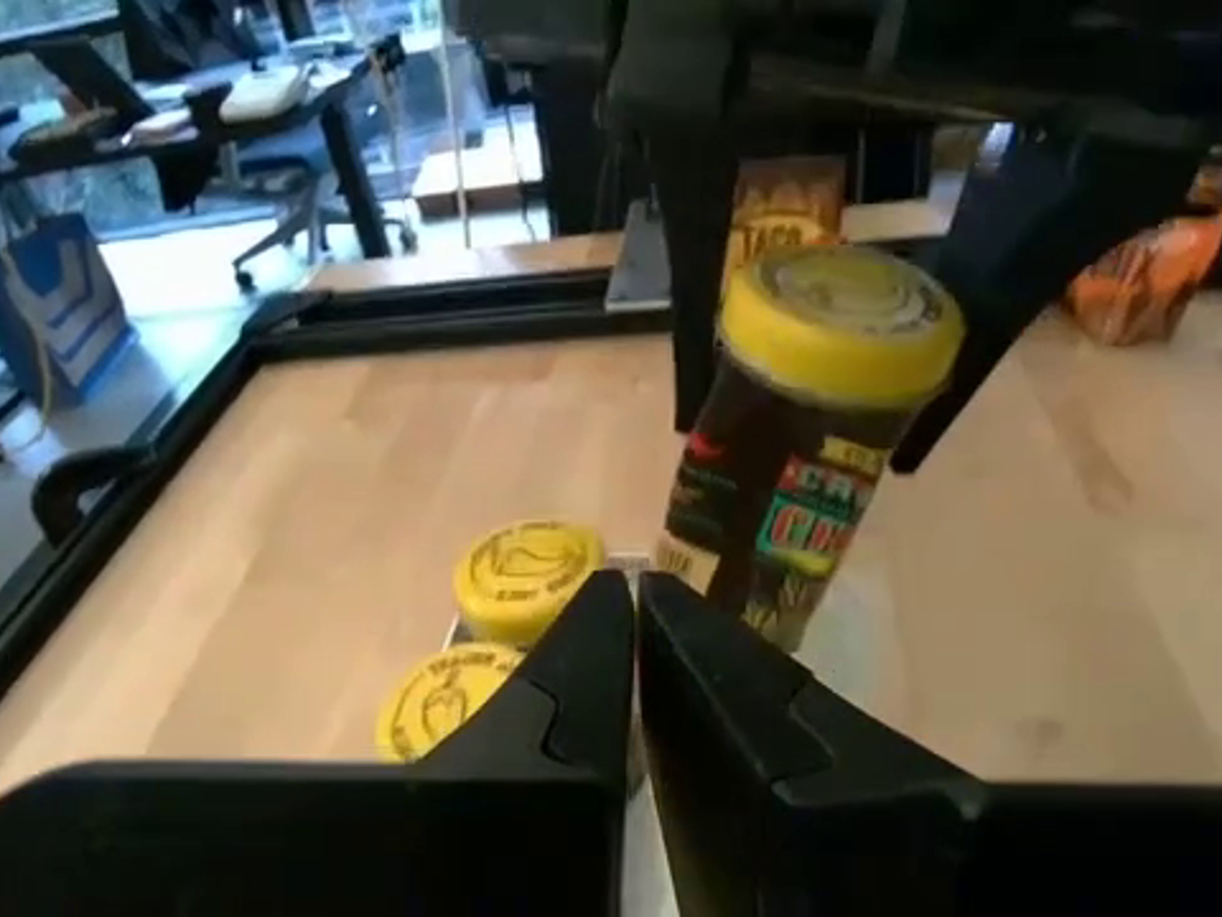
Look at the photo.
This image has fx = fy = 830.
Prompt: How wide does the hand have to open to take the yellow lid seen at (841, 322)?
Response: Looks like 4.6 cm.

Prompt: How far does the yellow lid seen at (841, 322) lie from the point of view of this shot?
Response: The depth is 16.0 cm.

